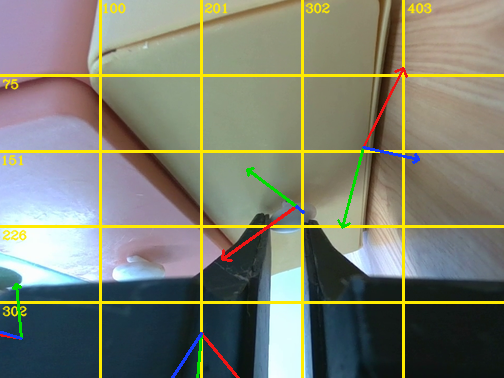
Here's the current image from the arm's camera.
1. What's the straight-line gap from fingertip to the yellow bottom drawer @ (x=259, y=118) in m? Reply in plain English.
I estimate 0.062 meters.
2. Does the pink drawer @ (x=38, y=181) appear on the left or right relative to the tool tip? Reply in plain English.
Hmm, left.
